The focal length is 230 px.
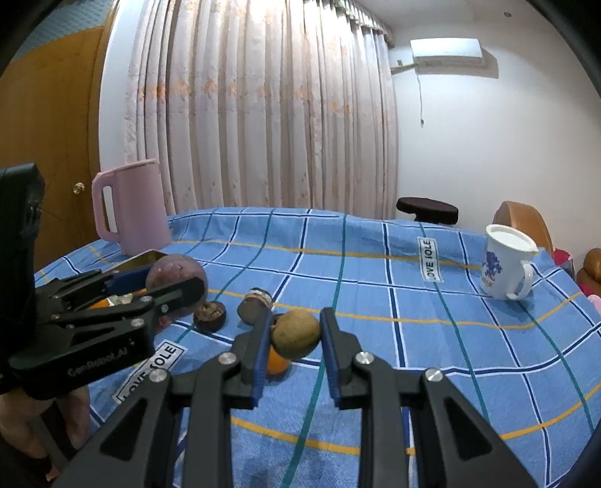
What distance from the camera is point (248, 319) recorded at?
0.799 feet

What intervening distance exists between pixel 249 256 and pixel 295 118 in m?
1.247

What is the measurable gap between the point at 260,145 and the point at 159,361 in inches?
51.89

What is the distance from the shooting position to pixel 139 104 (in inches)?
28.84

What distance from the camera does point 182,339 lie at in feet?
0.703

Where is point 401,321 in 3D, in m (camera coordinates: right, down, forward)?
(0.118, 0.089, 0.241)

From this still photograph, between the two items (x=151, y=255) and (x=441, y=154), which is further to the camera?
(x=441, y=154)

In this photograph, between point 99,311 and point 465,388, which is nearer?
point 99,311

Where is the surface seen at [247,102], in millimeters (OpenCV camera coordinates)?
(-306, -847, 1168)

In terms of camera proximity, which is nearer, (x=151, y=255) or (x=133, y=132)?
(x=151, y=255)

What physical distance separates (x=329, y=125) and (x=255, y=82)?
67.8cm

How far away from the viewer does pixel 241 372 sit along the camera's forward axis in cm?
7.0

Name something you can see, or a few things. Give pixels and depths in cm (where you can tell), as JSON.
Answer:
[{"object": "orange", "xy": [277, 363]}, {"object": "small yellow-brown fruit", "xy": [296, 333], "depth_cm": 10.2}]

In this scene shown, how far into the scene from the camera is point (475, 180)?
1825 millimetres

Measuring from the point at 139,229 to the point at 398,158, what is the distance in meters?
2.595

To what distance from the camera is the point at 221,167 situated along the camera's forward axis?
1.159 m

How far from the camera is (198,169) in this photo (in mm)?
1097

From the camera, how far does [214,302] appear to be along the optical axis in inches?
9.98
